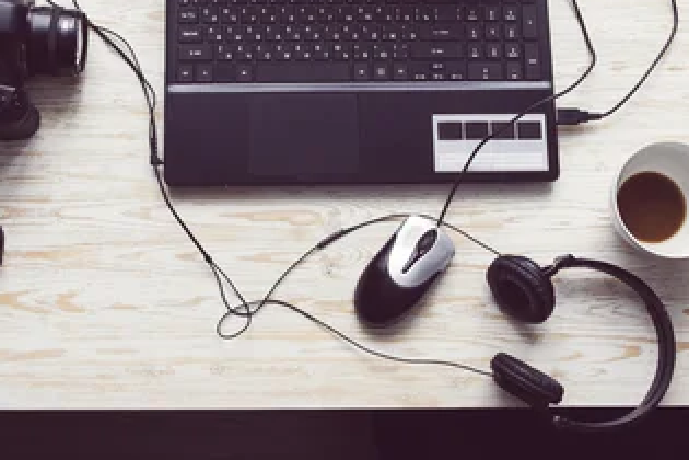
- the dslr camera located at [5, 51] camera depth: 1.19 m
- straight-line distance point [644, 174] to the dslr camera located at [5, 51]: 0.60 m
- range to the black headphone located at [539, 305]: 1.20 m
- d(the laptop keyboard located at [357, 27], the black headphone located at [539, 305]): 0.31 m
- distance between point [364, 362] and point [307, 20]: 0.33 m
